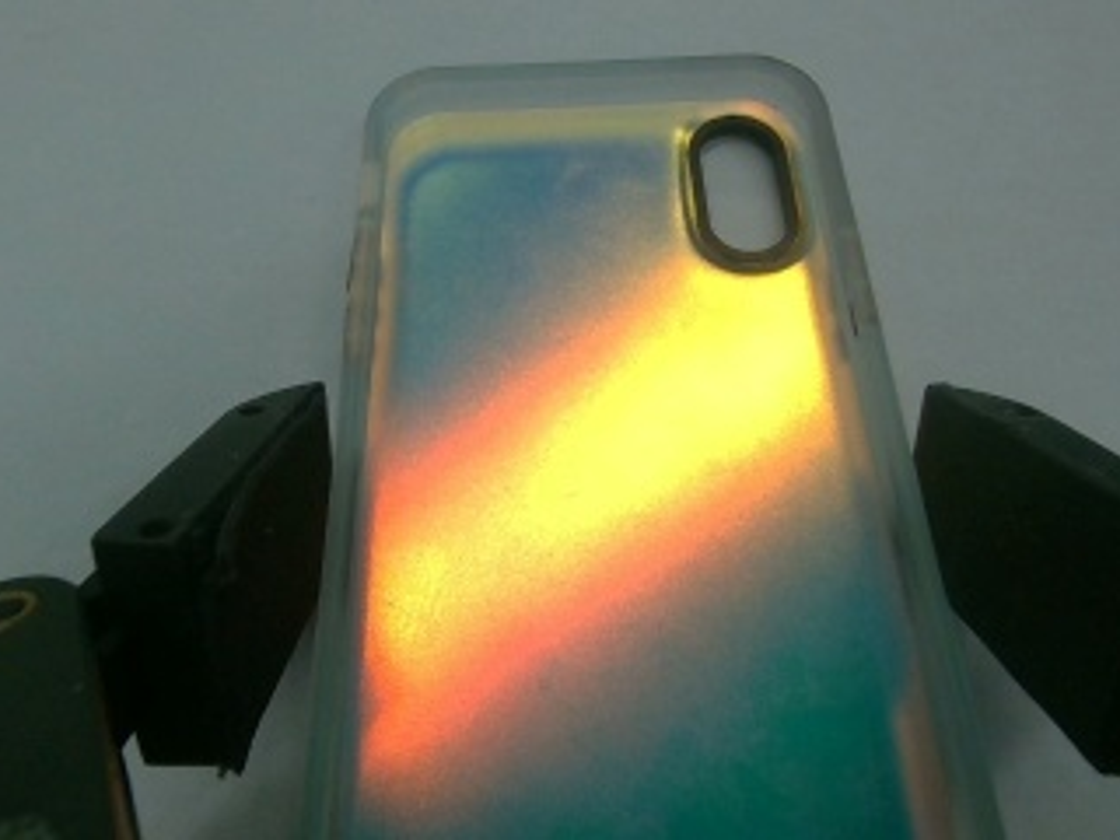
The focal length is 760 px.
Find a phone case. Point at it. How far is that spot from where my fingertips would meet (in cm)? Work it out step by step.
Where the fingertips would meet: pixel (610, 433), depth ≈ 11.2 cm
Phone case: pixel (638, 656), depth ≈ 8.0 cm
Ahead = object depth - fingertip depth = 8.0 - 11.2 = -3.2 cm
Right of the fingertips ≈ 0.0 cm
Down from the fingertips ≈ 2.3 cm
Total distance = √(ahead² + right² + down²) = √((-3.2)² + 0.0² + 2.3²) = 3.9 cm
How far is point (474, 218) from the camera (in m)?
0.103
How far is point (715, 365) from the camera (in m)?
0.092
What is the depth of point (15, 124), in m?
0.136
